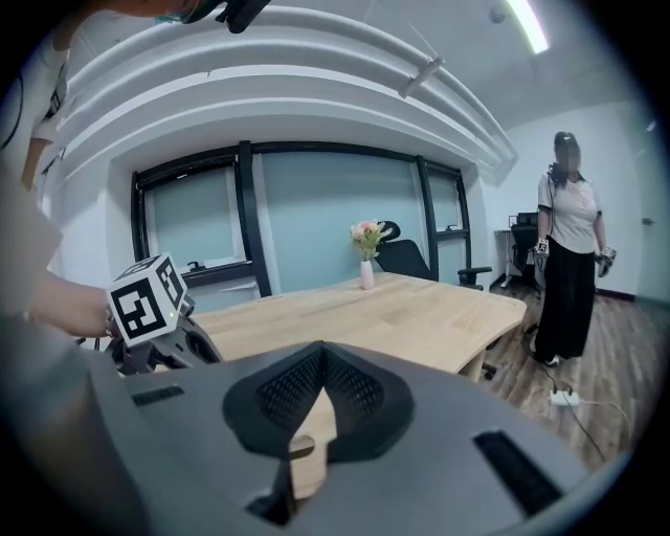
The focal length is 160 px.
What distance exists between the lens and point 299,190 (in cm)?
106.1

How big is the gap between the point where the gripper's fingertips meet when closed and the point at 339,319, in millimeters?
354

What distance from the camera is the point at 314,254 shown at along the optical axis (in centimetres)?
114.4

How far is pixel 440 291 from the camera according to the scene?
19.55 inches

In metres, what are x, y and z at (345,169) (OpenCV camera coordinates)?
(0.116, -0.785, 1.147)

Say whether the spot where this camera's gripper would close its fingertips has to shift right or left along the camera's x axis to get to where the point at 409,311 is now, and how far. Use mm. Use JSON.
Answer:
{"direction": "right", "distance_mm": 231}

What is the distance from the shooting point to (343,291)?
2.279ft

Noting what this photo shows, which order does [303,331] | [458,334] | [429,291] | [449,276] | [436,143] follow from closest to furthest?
[458,334] < [303,331] < [429,291] < [436,143] < [449,276]

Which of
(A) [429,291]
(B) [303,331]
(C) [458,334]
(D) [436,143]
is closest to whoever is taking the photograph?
(C) [458,334]

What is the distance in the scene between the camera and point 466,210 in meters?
1.57

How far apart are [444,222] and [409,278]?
1.37 metres

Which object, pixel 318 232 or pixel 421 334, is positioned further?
pixel 318 232

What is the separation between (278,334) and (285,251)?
2.489 ft

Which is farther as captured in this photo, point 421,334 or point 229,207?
point 229,207

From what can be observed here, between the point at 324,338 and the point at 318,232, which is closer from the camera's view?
the point at 324,338

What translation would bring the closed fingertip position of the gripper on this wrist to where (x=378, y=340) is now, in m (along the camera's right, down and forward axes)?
(0.110, 0.109, 0.215)

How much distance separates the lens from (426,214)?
1.38m

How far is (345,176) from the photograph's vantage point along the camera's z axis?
1154mm

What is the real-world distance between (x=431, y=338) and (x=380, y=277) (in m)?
0.54

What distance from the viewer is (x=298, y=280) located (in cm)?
112.9

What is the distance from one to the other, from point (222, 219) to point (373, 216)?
113.6cm

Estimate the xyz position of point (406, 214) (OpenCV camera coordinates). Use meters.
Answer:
(0.706, -0.498, 1.365)

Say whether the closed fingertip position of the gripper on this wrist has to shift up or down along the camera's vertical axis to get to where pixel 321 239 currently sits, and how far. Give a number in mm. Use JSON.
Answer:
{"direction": "up", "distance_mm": 257}

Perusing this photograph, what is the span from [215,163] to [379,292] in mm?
1246

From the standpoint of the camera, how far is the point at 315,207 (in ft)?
3.64

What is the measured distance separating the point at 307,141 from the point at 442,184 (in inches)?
61.17

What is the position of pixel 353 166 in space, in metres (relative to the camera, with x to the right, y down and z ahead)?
(0.178, -0.819, 1.163)
